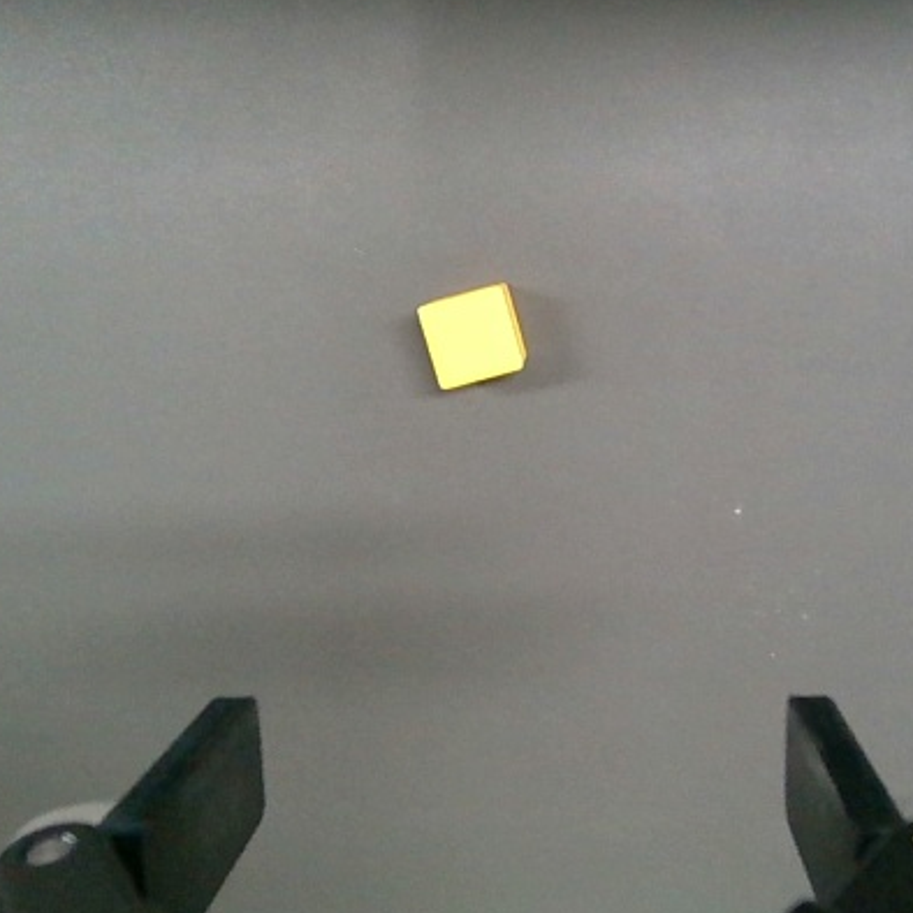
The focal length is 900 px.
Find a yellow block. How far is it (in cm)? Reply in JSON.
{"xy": [473, 337], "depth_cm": 51.6}
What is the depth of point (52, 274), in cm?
55.9
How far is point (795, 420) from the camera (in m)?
0.575
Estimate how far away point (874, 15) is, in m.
0.535
